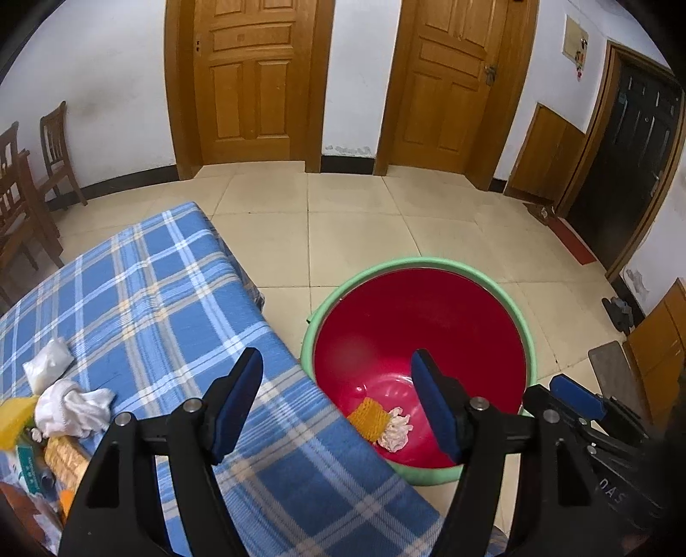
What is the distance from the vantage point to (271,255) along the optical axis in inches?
41.71

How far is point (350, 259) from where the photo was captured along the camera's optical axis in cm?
108.7

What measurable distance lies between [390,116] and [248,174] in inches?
38.30

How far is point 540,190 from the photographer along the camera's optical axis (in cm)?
177.6

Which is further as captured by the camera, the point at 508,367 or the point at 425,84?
the point at 425,84

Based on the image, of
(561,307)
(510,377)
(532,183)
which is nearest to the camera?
(510,377)

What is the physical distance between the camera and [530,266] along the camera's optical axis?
1217 millimetres

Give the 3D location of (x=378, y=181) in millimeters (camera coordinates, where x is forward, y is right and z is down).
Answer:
(1611, 252, -668)

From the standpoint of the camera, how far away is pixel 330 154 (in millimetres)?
1528

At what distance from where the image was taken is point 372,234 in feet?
3.991

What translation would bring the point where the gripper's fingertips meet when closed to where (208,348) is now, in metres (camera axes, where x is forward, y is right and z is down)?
(0.053, -0.103, 0.016)

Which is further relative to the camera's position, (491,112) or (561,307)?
(491,112)

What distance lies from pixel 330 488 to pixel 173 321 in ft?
0.593

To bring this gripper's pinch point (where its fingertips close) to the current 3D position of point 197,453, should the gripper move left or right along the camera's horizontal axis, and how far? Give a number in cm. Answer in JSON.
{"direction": "left", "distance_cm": 3.8}

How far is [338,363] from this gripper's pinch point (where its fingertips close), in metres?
0.250

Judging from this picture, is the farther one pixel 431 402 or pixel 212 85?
pixel 212 85

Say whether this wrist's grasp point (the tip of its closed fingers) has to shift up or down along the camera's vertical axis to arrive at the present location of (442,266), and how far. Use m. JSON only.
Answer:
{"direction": "up", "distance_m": 0.056}

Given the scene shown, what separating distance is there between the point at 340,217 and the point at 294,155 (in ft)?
2.497

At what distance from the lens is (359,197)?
144.3 cm

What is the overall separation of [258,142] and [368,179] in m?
0.804

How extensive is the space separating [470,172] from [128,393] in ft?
7.697

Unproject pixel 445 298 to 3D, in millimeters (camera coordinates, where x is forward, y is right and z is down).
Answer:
(320, 135, 19)

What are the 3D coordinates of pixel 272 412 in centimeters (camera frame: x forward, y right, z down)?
(15.8, -4.5, 8.7)

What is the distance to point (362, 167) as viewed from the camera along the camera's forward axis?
5.286 feet

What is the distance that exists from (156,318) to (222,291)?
70 mm

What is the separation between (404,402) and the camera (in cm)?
41.7

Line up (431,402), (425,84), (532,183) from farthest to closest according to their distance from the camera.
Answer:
(532,183) → (425,84) → (431,402)
